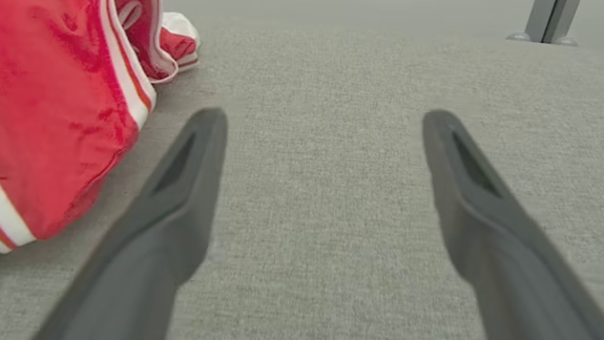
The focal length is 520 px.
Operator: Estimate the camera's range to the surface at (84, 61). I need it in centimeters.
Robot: About 26.0 cm.
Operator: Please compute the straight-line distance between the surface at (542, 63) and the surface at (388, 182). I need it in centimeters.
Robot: About 21.0 cm, straight-line.
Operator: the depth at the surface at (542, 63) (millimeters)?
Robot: It's roughly 402 mm from the lens.
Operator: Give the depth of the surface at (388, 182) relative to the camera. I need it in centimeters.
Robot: It's 28.5 cm away.
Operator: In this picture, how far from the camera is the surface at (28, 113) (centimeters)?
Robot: I'd estimate 23.3 cm.
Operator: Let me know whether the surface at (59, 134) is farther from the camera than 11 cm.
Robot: Yes.
